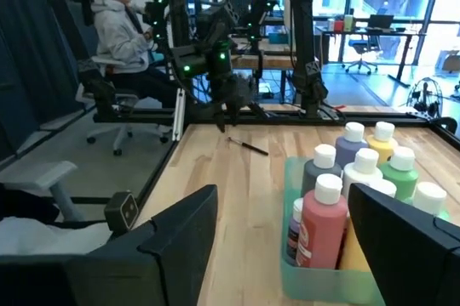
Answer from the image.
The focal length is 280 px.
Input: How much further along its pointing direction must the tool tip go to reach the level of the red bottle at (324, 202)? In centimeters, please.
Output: 15.8 centimeters
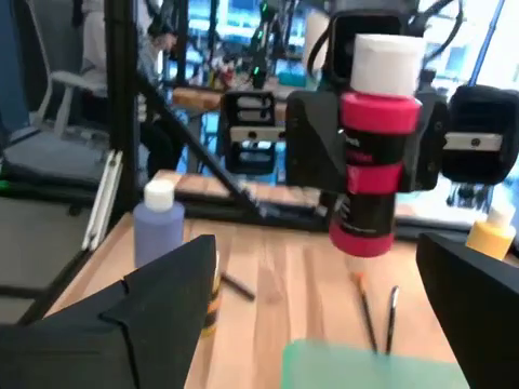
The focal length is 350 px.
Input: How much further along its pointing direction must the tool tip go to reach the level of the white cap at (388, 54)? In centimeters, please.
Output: 4.3 centimeters
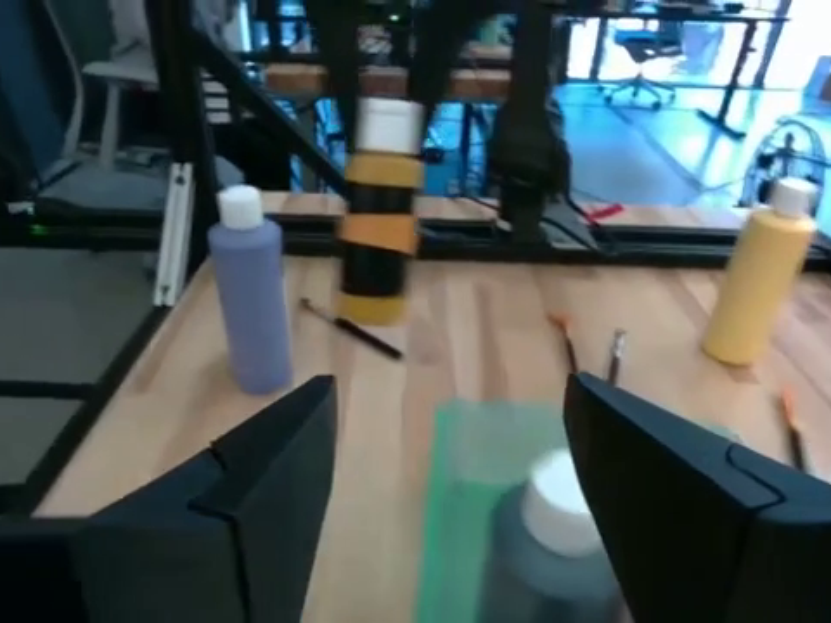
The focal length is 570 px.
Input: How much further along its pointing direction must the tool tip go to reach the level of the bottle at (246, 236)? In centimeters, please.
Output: 28.1 centimeters
